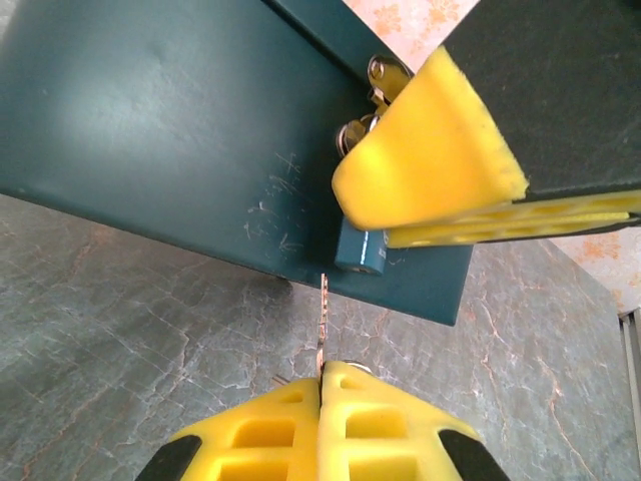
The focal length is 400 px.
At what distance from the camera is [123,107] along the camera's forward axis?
7.9cm

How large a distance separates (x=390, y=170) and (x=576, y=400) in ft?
1.141

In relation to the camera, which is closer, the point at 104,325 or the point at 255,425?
the point at 255,425

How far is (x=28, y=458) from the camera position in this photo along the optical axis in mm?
135

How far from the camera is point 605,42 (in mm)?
69

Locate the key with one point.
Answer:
[322,321]

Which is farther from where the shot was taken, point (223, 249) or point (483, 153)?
point (223, 249)

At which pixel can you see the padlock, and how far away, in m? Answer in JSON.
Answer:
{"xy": [359, 251], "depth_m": 0.098}

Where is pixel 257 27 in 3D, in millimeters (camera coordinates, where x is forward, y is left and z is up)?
(96, 14, 52)

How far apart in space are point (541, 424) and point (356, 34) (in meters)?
0.299

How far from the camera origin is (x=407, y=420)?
68 millimetres

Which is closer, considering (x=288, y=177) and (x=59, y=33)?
(x=59, y=33)

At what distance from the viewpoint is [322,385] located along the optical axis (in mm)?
82

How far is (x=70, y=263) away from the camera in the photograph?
0.191 m

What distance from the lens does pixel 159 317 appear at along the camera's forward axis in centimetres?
19.5

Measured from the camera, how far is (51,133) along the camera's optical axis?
72mm

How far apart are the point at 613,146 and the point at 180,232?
8.6 cm

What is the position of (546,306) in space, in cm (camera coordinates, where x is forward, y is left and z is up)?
(42.6, -25.2, -7.1)
